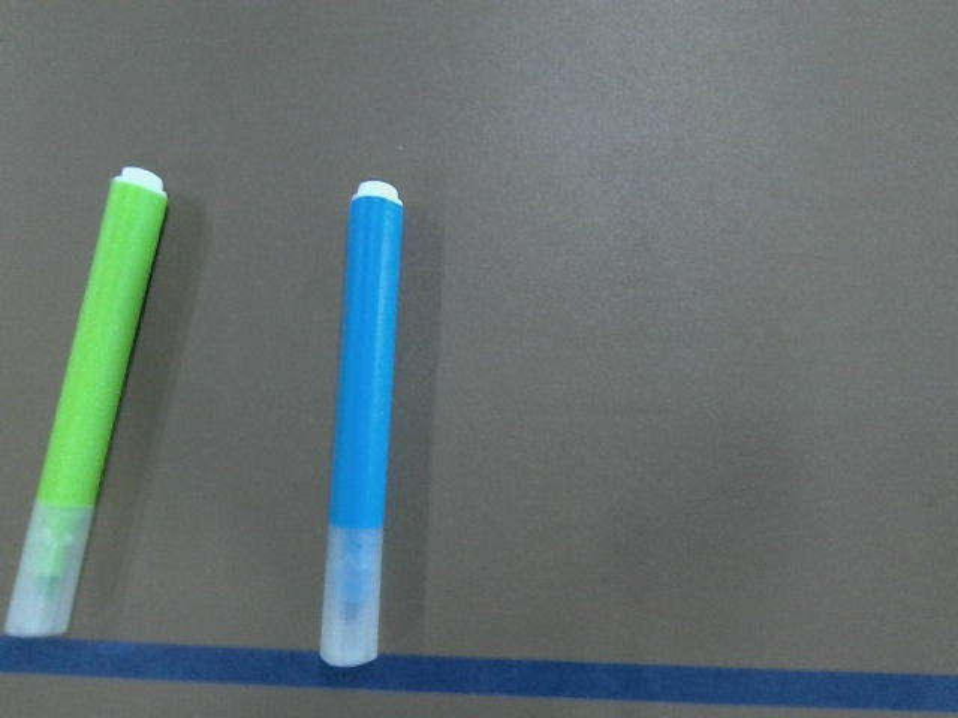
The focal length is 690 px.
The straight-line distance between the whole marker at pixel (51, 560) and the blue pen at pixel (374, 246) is 12 cm.
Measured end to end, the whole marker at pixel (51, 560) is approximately 13 cm.
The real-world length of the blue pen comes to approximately 13 cm.
